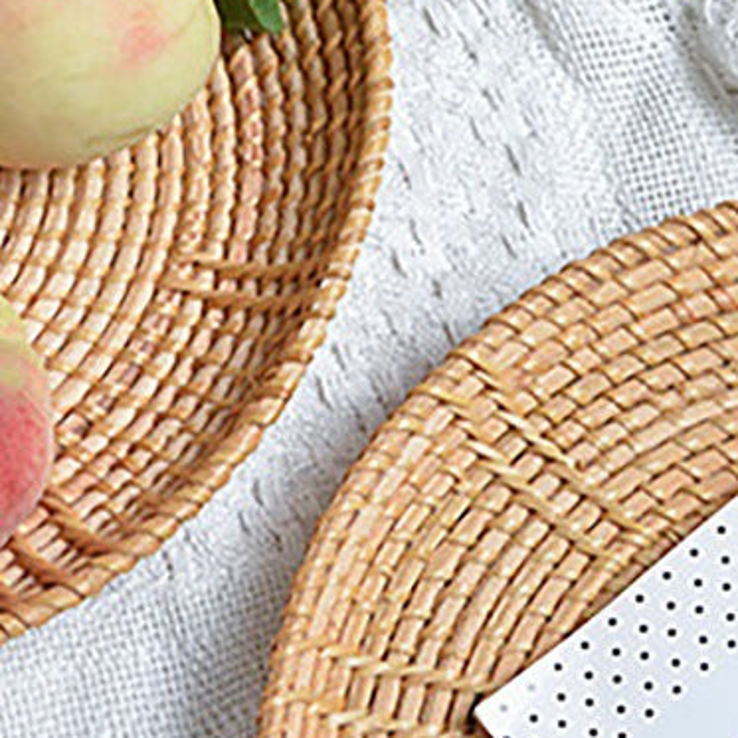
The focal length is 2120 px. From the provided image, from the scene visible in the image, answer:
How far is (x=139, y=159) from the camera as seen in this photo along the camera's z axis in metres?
0.70

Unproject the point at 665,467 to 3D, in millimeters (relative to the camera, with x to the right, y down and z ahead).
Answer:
(93, 31, 669)

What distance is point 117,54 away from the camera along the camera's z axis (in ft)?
2.05

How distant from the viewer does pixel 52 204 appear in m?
0.70

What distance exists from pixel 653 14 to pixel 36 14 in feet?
0.76

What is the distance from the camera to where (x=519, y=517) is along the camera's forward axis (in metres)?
0.66

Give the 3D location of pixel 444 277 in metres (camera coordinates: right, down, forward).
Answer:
(0.03, -0.03, 0.71)

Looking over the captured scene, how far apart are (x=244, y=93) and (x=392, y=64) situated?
5 centimetres

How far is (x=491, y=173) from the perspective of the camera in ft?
2.37

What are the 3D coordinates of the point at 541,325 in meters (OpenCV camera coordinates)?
(0.05, -0.01, 0.67)

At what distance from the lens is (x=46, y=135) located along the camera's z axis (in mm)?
644

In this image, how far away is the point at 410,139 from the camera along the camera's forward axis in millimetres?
725

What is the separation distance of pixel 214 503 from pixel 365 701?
9cm

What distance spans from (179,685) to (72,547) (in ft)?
0.18

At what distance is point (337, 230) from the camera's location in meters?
0.66

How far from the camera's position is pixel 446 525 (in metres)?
0.65

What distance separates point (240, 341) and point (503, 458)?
0.09 meters

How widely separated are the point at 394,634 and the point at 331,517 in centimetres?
4
